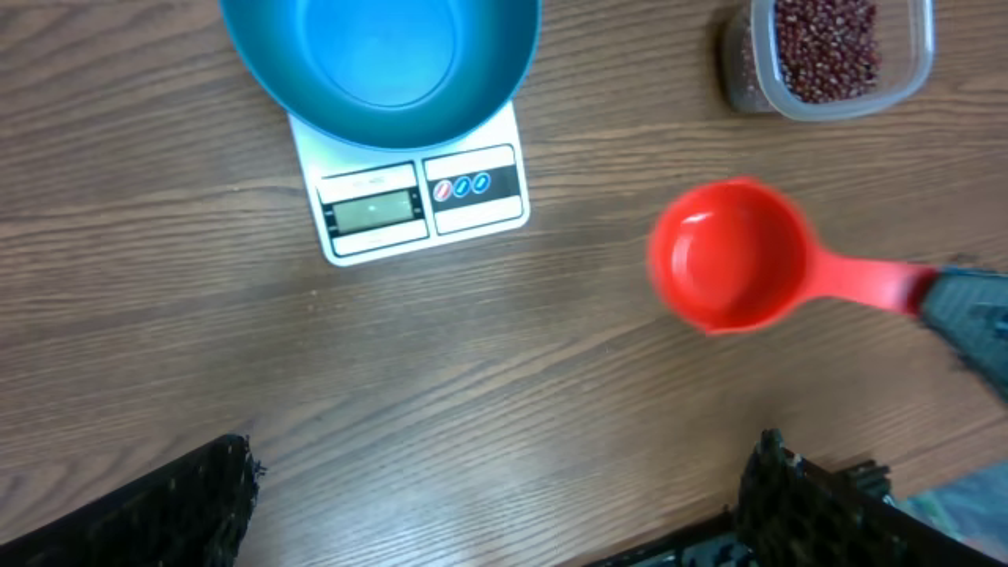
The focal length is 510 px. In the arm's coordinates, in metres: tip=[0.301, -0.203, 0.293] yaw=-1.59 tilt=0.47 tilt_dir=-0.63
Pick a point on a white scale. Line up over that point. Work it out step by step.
White scale: pixel (400, 202)
Going straight down, the gripper lands at: (389, 299)
Offset right in the image ≈ 0.006 m
Offset up in the image ≈ 0.070 m
Image right, in the arm's axes = (cos(yaw), sin(yaw)) = (cos(-1.59), sin(-1.59)) = (-0.019, -1.000)
Image up, in the arm's axes = (-sin(yaw), cos(yaw)) = (1.000, -0.019)
Move = offset right · image right + offset up · image up = 0.006 · (-0.019, -1.000) + 0.070 · (1.000, -0.019) = (0.070, -0.007) m
New position = tip + move = (0.301, -0.203) + (0.070, -0.007) = (0.371, -0.210) m
Length of the move = √(0.070² + (-0.007)²) = 0.070 m
Lined up before the move (within 0.02 m)? 0.070 ≥ 0.02, so no
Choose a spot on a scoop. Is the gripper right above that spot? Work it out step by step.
Scoop: pixel (741, 262)
Going straight down, the gripper lands at: (389, 299)
Offset right in the image ≈ 0.134 m
Offset up in the image ≈ 0.035 m
Image right, in the arm's axes = (cos(yaw), sin(yaw)) = (cos(-1.59), sin(-1.59)) = (-0.019, -1.000)
Image up, in the arm's axes = (-sin(yaw), cos(yaw)) = (1.000, -0.019)
Move = offset right · image right + offset up · image up = 0.134 · (-0.019, -1.000) + 0.035 · (1.000, -0.019) = (0.032, -0.135) m
New position = tip + move = (0.301, -0.203) + (0.032, -0.135) = (0.333, -0.338) m
Length of the move = √(0.032² + (-0.135)²) = 0.139 m
Lined up (within 0.02 m)? 0.139 ≥ 0.02, so no
